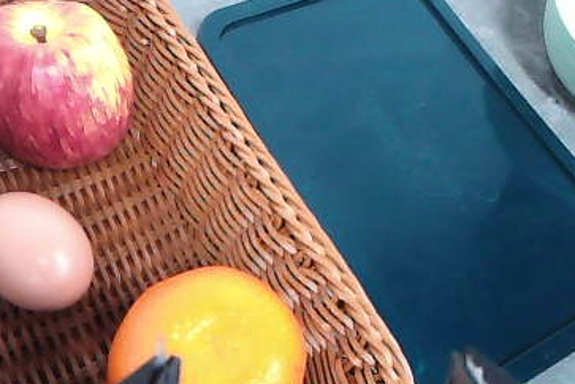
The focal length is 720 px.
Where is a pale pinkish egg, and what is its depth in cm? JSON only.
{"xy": [29, 248], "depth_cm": 29.4}
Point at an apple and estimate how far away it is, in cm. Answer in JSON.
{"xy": [46, 67], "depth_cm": 30.3}
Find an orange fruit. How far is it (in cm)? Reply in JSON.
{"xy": [219, 319], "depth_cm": 27.1}
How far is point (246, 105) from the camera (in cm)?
40.8
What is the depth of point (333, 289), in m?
0.298
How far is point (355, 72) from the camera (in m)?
0.436
